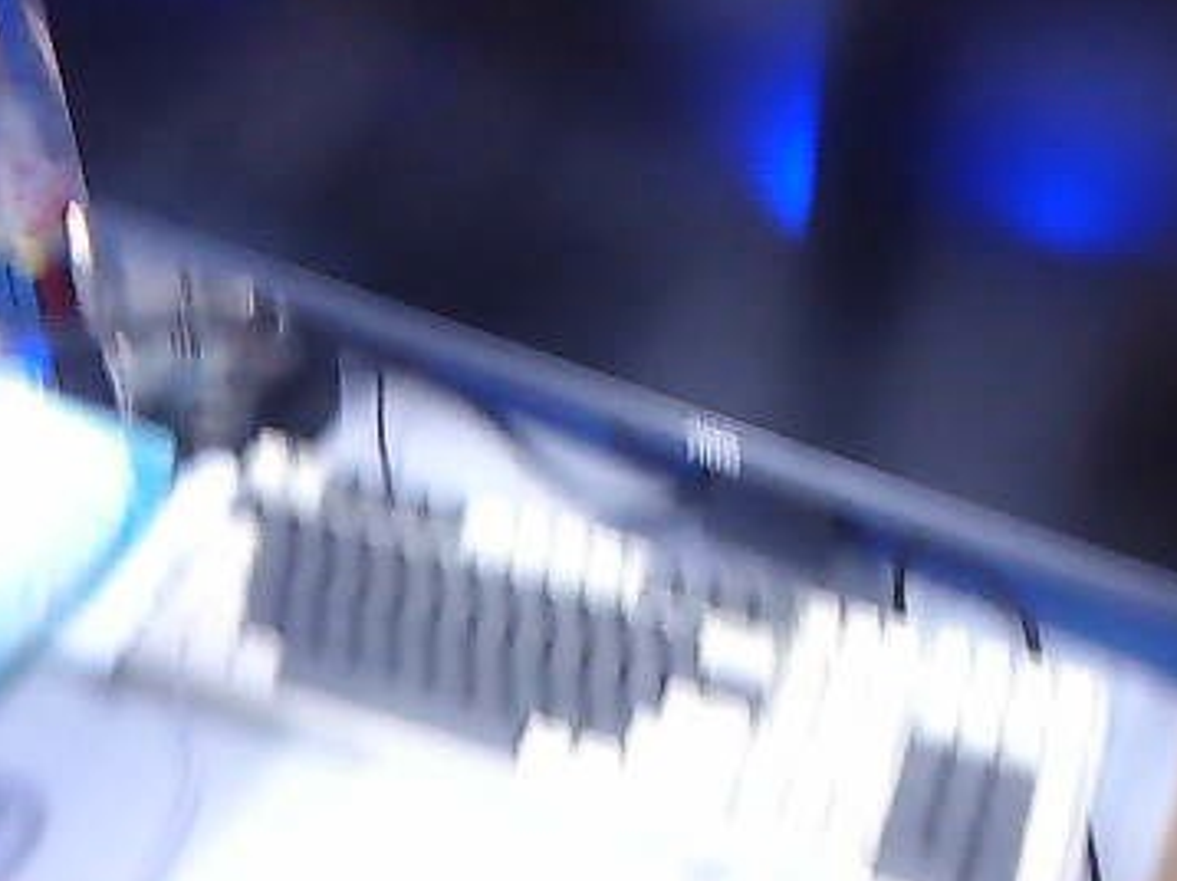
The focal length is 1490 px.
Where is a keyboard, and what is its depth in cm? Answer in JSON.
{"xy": [774, 721], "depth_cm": 67.5}
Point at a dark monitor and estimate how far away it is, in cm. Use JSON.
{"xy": [1168, 146], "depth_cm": 45.3}
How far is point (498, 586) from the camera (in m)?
0.72
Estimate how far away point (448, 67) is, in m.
0.55
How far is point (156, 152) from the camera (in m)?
0.64
